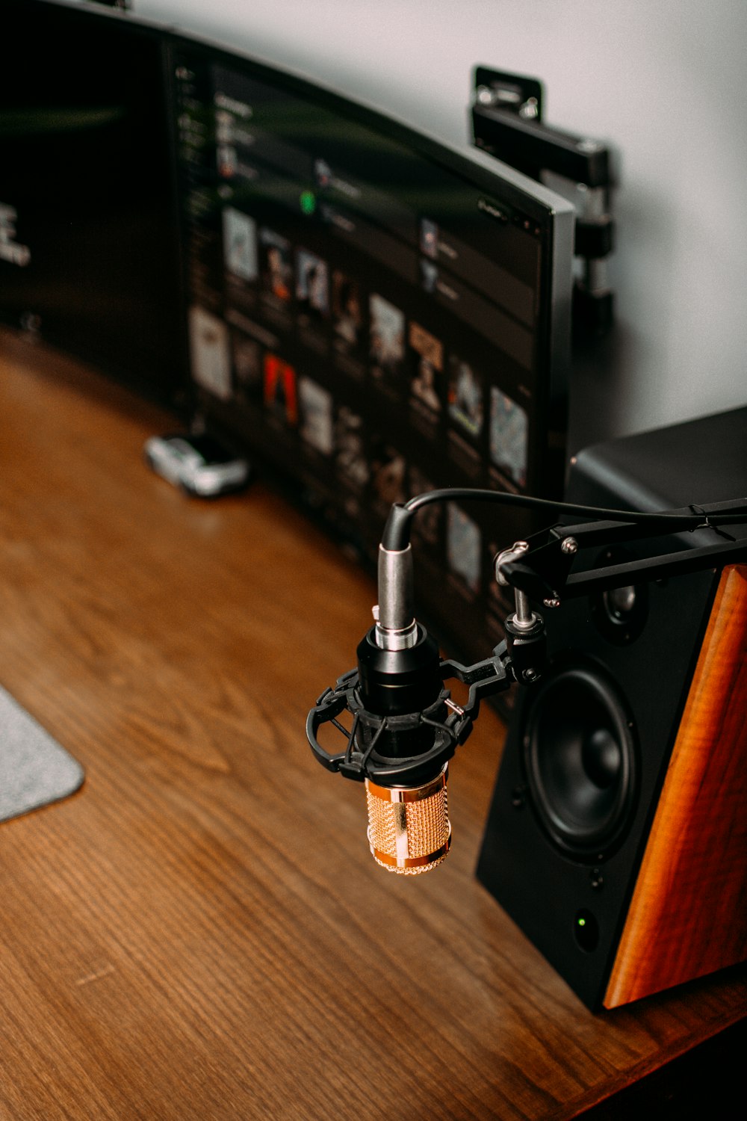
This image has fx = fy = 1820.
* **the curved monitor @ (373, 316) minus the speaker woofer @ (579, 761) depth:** 0.27m
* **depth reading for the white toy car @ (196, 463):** 1.83m
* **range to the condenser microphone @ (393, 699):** 0.98m
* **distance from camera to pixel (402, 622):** 0.98m
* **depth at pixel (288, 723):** 1.49m
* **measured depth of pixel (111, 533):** 1.75m
